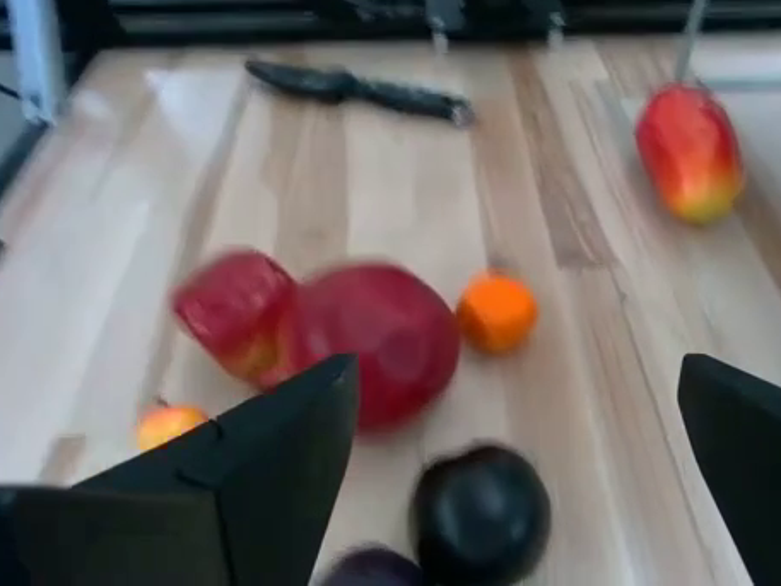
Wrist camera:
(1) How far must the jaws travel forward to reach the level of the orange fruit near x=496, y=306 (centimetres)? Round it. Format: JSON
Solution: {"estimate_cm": 17}
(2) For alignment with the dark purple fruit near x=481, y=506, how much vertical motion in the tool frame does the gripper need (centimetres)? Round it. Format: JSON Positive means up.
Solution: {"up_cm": -10}
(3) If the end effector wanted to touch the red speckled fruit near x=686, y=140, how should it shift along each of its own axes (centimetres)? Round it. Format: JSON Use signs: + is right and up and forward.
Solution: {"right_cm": 13, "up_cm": 2, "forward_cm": 26}
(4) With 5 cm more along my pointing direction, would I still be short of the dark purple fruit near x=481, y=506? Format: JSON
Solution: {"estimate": true}
